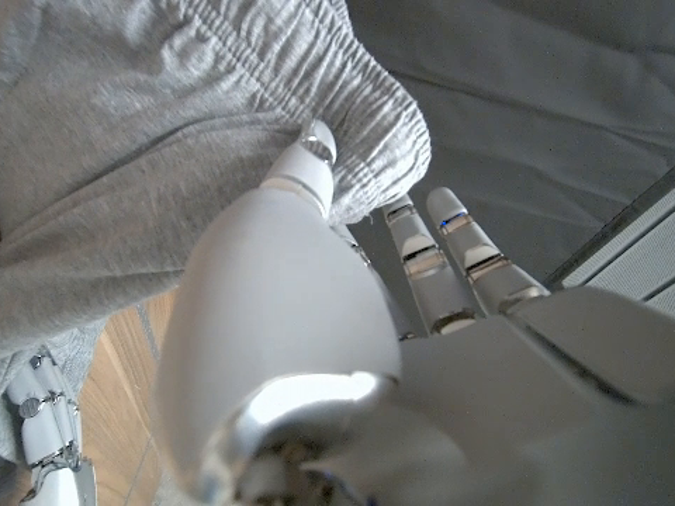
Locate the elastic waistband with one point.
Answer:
(377, 115)

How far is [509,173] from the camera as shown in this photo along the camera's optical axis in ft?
1.88

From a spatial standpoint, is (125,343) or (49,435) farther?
(125,343)

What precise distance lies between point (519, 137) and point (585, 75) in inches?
3.79

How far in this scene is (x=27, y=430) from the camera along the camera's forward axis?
0.21 metres

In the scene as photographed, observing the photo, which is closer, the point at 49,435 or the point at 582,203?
the point at 49,435

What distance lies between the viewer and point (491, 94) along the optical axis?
494 mm

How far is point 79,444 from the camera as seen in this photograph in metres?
0.24

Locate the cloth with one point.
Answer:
[111,183]

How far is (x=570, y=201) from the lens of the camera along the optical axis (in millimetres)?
607

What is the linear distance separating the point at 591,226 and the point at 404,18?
500 mm

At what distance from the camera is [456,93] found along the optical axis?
1.620 ft

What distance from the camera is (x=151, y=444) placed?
0.61 m

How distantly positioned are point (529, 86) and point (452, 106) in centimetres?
10.2

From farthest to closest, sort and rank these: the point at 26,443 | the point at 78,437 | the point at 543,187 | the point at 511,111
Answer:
the point at 543,187 → the point at 511,111 → the point at 78,437 → the point at 26,443

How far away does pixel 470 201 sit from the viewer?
614 millimetres

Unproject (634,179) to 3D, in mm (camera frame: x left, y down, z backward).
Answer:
(-487, -110, -572)

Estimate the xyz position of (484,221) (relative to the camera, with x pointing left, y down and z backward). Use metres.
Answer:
(-0.281, -0.055, -0.640)

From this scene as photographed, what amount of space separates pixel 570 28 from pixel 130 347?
2.405ft
